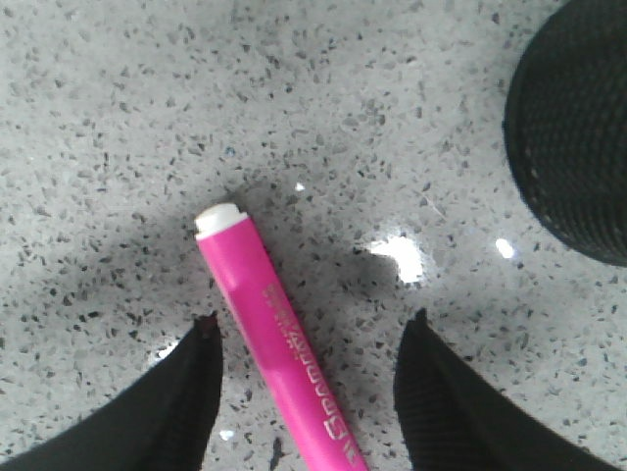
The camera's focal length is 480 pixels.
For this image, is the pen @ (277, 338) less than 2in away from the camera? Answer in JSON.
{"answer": false}
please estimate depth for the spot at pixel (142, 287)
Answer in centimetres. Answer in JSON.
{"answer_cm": 14}
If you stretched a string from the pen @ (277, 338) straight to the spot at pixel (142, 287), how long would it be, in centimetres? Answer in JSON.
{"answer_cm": 4}
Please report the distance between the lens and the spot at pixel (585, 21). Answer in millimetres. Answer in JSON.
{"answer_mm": 113}
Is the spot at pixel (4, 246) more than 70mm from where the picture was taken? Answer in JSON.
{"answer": true}
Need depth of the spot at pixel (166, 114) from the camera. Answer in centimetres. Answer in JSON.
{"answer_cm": 13}
